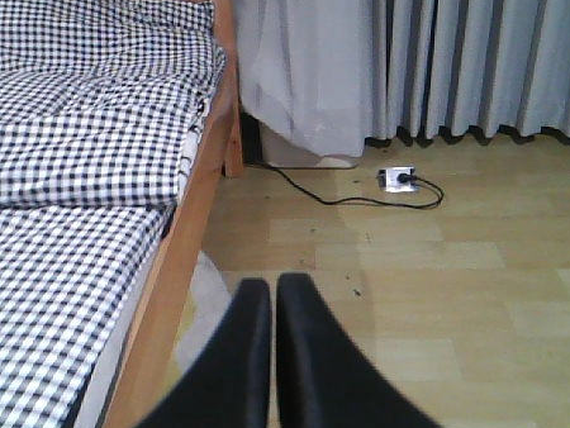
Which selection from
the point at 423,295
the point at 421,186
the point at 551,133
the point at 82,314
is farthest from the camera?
the point at 551,133

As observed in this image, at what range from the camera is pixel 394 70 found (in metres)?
2.100

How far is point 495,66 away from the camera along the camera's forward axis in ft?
6.870

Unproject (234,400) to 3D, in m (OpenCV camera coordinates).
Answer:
(-0.006, 0.023, 0.079)

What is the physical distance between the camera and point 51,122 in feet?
3.597

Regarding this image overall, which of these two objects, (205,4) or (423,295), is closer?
(423,295)

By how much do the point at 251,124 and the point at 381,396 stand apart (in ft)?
6.808

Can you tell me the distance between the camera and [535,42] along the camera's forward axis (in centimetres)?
206.3

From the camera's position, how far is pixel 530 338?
4.736 ft

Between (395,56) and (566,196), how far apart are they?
68.8cm

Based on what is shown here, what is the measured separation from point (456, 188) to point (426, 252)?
374 mm

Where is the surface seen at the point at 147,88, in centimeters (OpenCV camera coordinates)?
(-28.0, -25.6, 126.0)

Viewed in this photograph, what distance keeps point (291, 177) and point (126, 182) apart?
3.639ft

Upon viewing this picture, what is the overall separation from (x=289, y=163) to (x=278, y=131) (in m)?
0.184

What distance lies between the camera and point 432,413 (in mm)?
1281

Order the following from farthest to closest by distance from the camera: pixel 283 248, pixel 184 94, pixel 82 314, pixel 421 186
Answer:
pixel 421 186 → pixel 283 248 → pixel 184 94 → pixel 82 314

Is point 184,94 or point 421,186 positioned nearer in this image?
point 184,94

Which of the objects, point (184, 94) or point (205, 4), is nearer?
point (184, 94)

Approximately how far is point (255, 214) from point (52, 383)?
3.958 ft

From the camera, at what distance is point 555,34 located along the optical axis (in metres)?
2.033

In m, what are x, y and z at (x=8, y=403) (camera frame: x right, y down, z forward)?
(-0.299, 0.204, 0.698)

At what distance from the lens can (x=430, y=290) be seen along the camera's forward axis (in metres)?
1.592

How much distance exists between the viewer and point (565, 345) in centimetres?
142.5
